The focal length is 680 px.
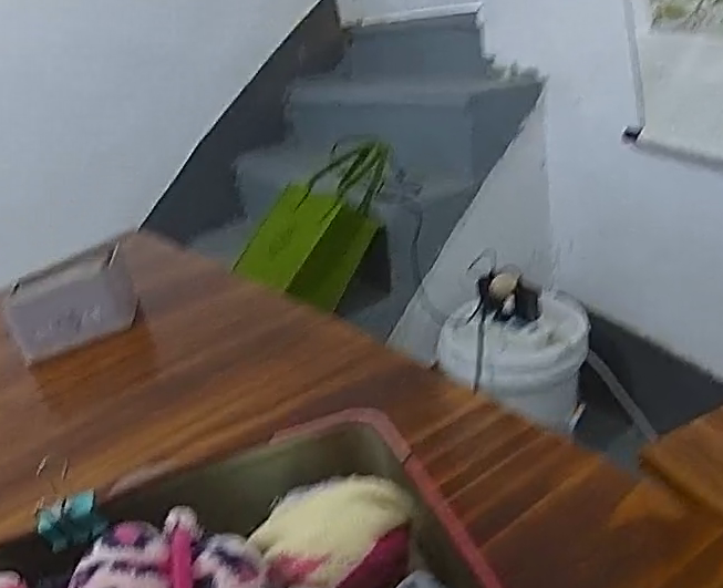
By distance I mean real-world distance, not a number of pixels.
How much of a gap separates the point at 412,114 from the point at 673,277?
2.254ft

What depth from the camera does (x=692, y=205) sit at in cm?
115.1

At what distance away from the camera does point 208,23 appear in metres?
1.961

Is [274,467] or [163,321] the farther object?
[163,321]

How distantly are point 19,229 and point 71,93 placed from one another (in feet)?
1.401

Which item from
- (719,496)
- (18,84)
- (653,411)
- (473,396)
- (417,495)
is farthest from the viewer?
(18,84)

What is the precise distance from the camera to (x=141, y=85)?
1.918 metres

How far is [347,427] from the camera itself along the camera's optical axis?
26.8 cm

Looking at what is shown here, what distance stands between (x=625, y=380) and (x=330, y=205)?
0.760 m

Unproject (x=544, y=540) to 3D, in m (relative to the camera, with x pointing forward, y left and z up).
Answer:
(0.262, -0.077, -0.100)

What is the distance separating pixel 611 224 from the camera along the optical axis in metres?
1.373

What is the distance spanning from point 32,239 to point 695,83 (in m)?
1.751

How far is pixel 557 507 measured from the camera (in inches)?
11.00

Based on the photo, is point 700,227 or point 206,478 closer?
point 206,478

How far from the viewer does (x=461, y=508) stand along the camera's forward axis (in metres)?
0.291

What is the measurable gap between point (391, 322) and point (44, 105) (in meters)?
1.212

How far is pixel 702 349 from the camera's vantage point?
4.022 feet

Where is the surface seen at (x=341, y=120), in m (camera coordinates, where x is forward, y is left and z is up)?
(1.862, 0.055, 0.490)

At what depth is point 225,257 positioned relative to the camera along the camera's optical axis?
208.4 cm

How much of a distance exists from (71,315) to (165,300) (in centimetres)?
9.2

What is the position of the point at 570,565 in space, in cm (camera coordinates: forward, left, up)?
(24.7, -8.5, -10.5)

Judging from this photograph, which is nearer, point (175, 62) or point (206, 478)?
point (206, 478)

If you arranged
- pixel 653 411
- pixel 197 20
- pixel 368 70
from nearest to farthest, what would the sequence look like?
pixel 653 411 < pixel 197 20 < pixel 368 70
